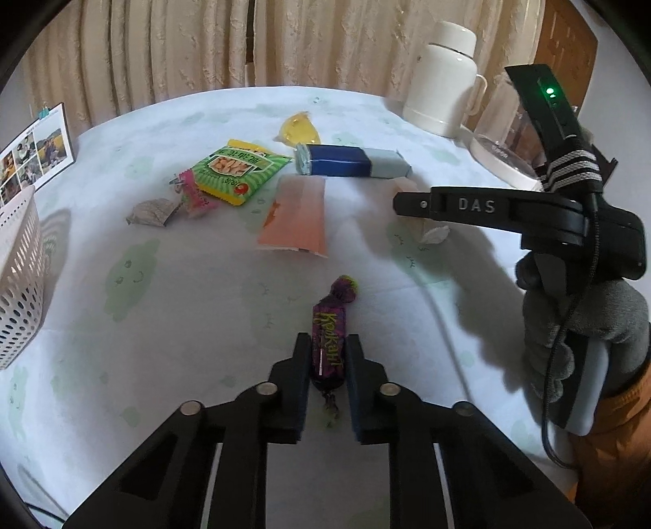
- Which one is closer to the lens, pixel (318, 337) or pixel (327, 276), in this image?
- Pixel (318, 337)
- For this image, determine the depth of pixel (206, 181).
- 19.8 cm
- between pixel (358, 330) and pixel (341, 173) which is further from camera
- Pixel (341, 173)
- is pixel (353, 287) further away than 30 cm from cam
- No
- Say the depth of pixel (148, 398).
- 9.7 cm
